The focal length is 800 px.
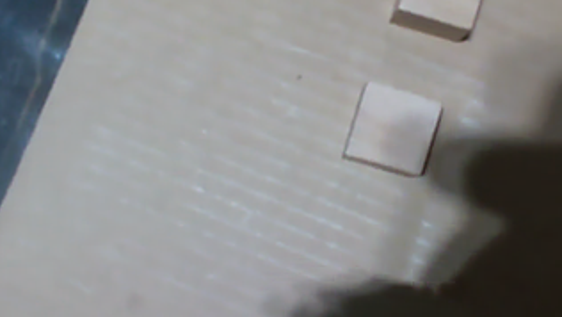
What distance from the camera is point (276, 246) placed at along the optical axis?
0.349m

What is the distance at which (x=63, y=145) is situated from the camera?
35.3 centimetres

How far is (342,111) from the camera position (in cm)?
34.9

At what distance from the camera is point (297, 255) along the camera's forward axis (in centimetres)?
34.9

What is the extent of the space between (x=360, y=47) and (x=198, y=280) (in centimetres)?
12.3

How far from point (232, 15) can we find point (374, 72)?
0.066m

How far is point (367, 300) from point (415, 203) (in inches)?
1.84

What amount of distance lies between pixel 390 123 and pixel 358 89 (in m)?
0.020

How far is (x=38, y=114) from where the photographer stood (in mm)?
359

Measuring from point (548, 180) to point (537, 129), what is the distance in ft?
0.075

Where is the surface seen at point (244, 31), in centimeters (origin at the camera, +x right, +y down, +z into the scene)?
(-1.6, -5.5, 35.0)

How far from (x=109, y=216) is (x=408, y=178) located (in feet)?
0.428

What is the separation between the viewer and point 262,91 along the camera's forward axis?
0.350 metres

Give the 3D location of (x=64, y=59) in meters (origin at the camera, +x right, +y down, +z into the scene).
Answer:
(-0.093, -0.042, 0.354)

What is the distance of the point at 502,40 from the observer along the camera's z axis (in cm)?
34.5

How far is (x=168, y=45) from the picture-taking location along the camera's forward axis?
352 millimetres

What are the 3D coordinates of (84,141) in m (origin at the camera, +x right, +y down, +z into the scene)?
(-0.084, -0.007, 0.353)

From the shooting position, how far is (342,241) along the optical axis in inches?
13.70
